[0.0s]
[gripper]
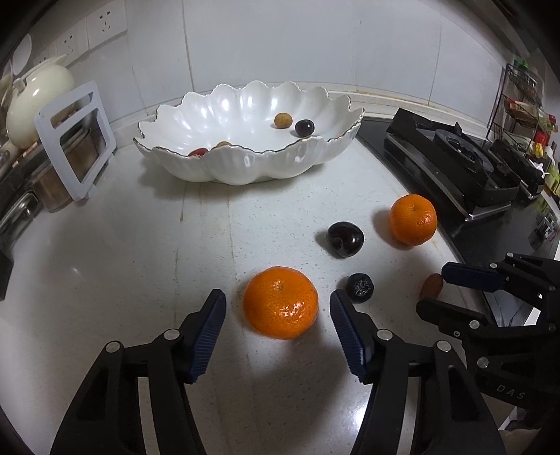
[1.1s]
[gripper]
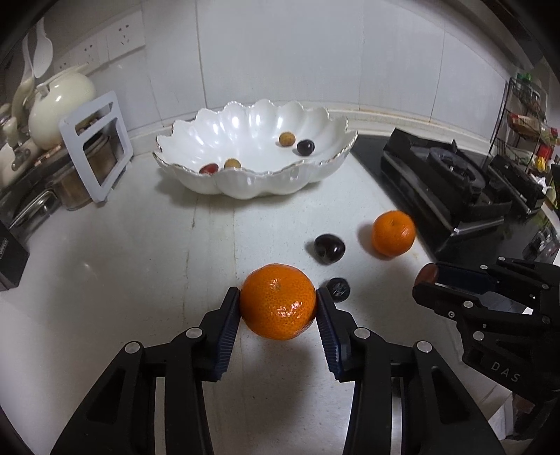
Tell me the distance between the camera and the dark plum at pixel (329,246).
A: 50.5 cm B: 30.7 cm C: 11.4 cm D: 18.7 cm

D

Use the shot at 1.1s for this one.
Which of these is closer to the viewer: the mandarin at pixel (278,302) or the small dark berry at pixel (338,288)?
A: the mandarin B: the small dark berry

A

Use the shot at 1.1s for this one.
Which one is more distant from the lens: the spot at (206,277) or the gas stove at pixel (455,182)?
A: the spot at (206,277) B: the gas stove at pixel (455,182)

B

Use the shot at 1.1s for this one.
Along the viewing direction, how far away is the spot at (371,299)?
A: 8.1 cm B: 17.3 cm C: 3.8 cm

B

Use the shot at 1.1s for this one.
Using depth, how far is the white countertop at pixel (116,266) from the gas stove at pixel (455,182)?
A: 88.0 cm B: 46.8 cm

B

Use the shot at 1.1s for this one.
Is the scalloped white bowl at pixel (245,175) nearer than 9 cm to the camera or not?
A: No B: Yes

A

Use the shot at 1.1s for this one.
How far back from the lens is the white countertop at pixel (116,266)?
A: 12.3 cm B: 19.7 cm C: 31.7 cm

B

